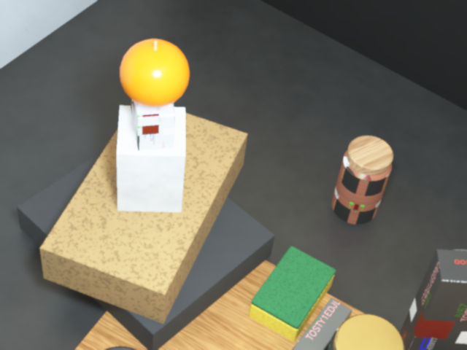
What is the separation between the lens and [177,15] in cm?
142.9

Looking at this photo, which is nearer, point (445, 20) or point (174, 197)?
point (174, 197)

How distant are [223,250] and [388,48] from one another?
1.537 ft

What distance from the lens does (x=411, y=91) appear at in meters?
1.363

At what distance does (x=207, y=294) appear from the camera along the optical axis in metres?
1.055

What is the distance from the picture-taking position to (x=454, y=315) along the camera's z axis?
976 millimetres

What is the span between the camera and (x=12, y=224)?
114.1cm

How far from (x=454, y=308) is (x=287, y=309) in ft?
0.639

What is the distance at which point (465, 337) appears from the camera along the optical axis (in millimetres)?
1010

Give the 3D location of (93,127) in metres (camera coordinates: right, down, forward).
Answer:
(-0.195, -0.066, 1.259)

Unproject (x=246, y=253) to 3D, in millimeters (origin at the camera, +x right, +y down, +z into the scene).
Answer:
(15, 94, 1086)

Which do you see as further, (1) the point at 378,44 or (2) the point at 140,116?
(1) the point at 378,44

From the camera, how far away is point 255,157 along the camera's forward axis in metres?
1.250

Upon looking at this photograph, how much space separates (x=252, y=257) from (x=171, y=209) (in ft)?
0.419

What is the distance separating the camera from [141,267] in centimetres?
98.6

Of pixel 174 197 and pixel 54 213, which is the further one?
pixel 54 213

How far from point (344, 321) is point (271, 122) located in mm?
411
